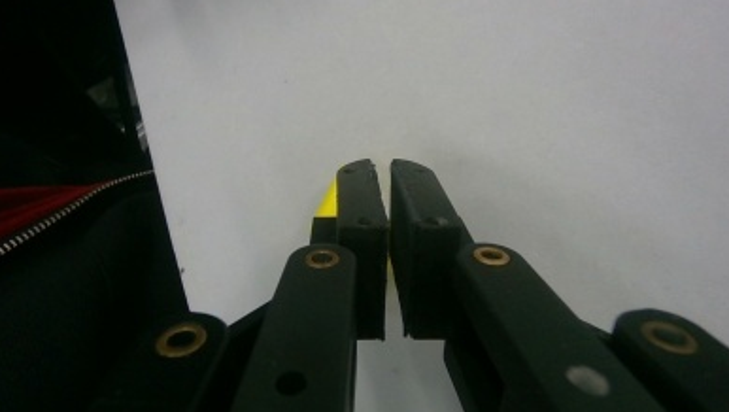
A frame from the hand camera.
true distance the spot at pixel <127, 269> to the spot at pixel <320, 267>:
15cm
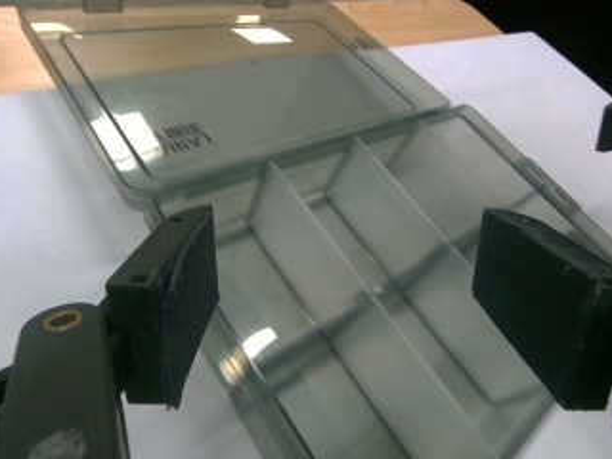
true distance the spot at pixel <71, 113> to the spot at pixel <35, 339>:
17cm
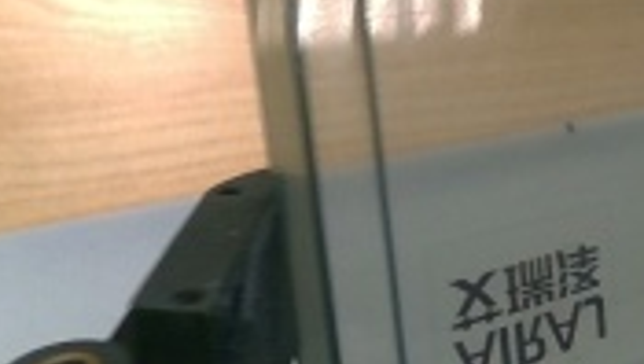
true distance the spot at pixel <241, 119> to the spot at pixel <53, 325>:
8cm
